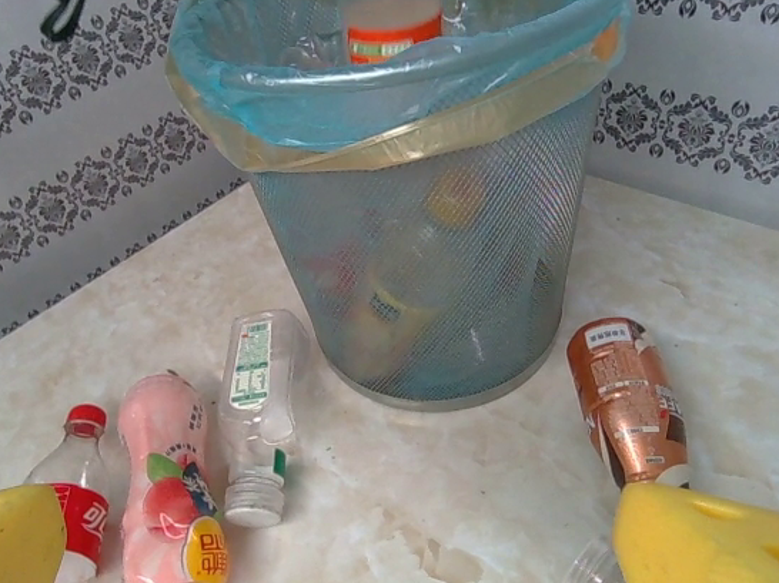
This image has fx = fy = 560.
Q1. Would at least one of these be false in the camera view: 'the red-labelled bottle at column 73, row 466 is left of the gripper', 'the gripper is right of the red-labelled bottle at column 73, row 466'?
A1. No.

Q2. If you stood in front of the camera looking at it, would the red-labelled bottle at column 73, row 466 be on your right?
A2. Yes.

